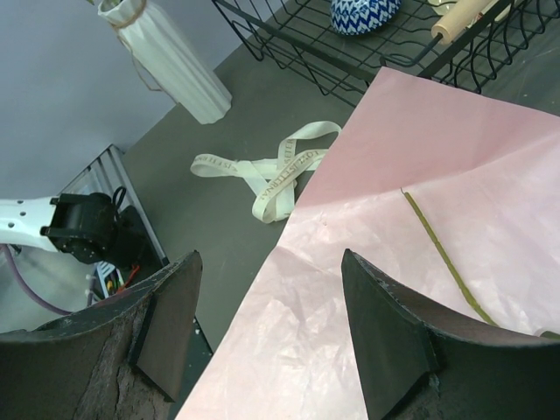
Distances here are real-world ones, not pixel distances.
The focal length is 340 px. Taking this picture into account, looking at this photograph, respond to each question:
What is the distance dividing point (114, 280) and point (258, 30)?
1.804 feet

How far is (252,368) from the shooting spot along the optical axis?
40.8cm

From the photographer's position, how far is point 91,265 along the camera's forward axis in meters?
0.619

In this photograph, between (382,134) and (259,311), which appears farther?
(259,311)

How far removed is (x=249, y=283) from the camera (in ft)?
1.529

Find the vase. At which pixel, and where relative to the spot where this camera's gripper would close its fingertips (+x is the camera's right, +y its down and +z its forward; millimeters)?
[171, 61], offset (-163, -252, 372)

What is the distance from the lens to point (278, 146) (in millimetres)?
546

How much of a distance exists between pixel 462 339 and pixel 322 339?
351 millimetres

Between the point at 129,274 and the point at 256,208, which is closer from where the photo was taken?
the point at 256,208

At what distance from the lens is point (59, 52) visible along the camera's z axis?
595mm

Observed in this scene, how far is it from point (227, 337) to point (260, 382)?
0.231 feet

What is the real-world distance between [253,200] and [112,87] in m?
0.405

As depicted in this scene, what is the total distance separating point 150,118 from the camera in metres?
0.761

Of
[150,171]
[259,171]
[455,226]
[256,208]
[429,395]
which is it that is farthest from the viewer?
[150,171]

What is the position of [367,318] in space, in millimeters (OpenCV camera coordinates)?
(28, 34, 109)

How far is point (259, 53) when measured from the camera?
2.190 ft

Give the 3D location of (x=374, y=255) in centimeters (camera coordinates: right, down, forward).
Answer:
(11.3, 5.0, 40.7)

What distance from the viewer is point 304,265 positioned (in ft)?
1.422
